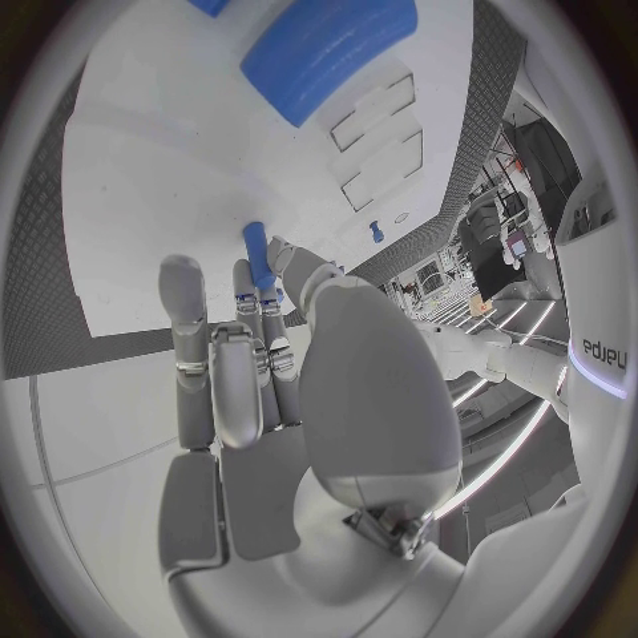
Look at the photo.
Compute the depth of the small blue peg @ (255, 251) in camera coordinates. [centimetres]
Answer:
It's about 12.1cm away.
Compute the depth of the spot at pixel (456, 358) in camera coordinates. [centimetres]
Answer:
It's about 33.1cm away.
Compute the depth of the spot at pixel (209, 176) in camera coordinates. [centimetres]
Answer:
It's about 8.0cm away.
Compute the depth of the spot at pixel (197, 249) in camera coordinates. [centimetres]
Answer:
It's about 12.3cm away.
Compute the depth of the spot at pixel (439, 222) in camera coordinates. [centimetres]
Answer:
It's about 31.5cm away.
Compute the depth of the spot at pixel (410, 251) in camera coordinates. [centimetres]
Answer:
It's about 43.6cm away.
